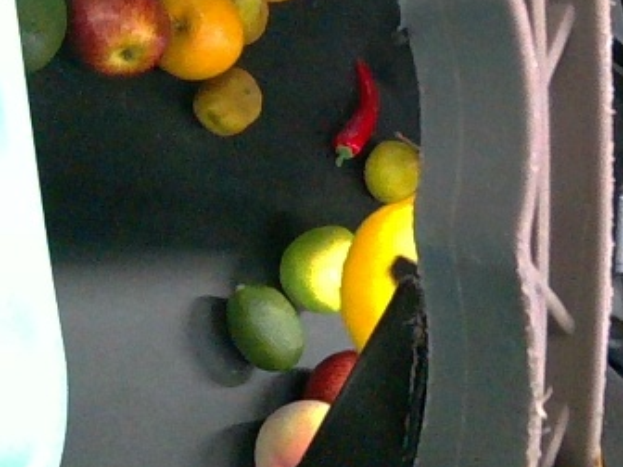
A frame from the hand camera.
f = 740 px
1. What is the distance between the camera and the green lime at pixel [266, 332]? Answer in mm.
Estimated at 587mm.
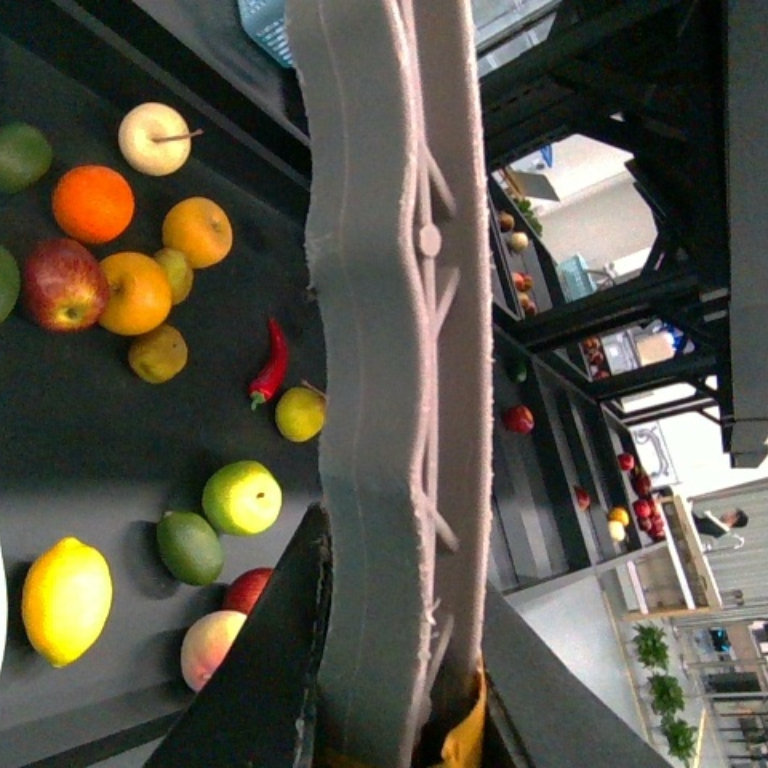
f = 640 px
2. What is the distance between the camera and the lemon at pixel [69, 584]? Answer in mm.
Estimated at 474mm.
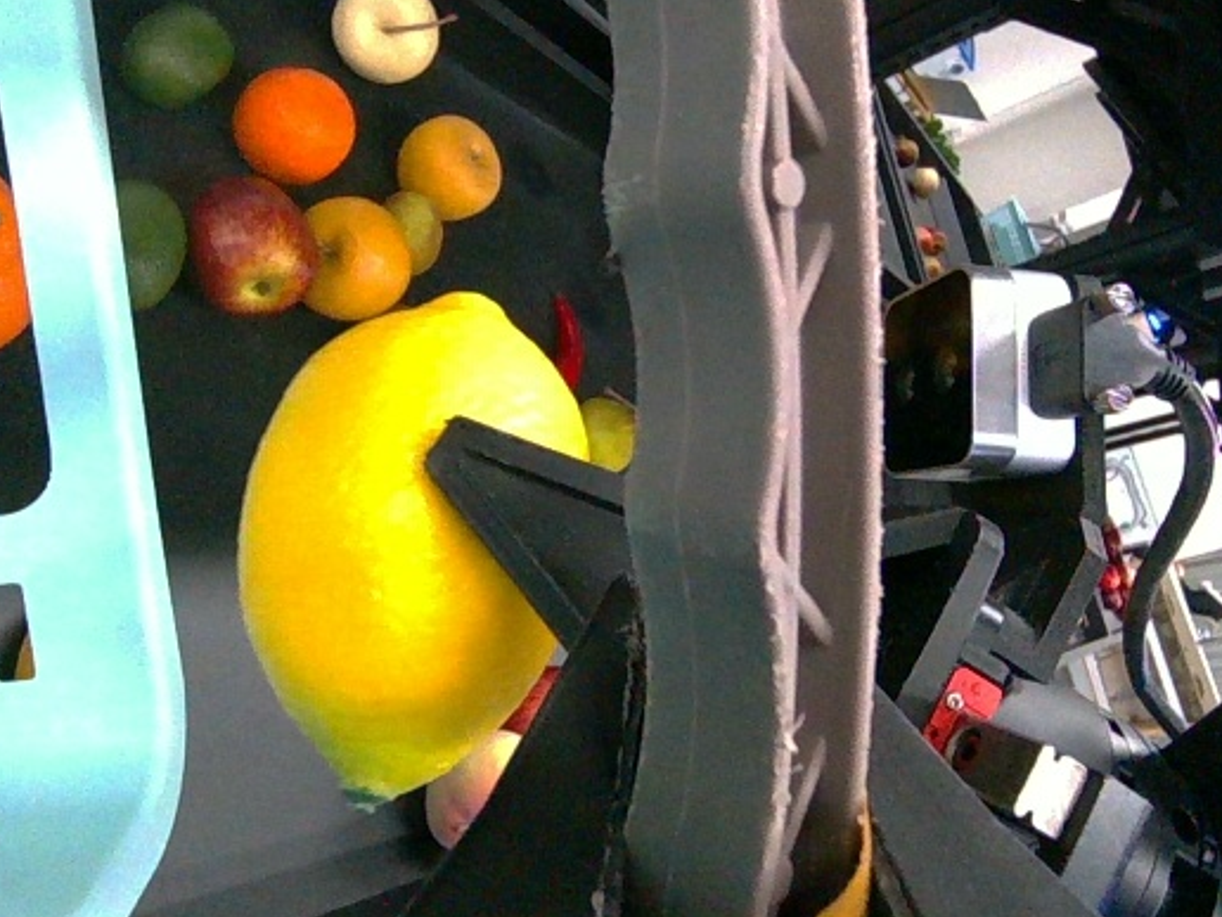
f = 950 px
3. What is the distance between the camera and the green lime at pixel [176, 53]? Answer in mm.
Estimated at 566mm.
